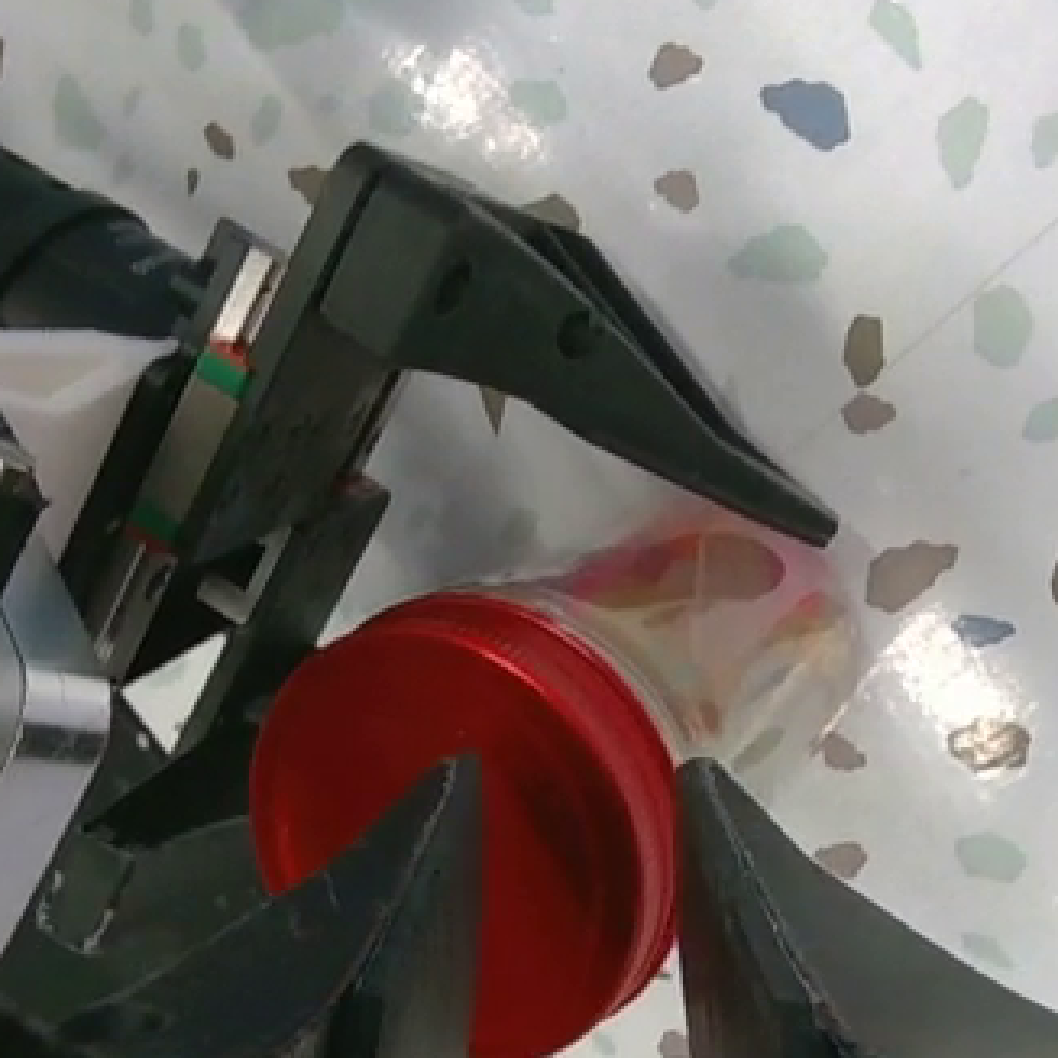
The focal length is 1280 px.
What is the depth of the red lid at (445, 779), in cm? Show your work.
True size ~ 6.1 cm
Endpoints: (306, 660), (659, 963)
Size in pixels = sqrt((659 - 306)**2 + (963 - 660)**2) = 465 px
Distance = focal length * true size / size in pixels = 1280 * 6.1 / 465 = 16.8 cm
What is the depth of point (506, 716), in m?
0.160
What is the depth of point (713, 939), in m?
0.100
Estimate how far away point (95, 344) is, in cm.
16.3
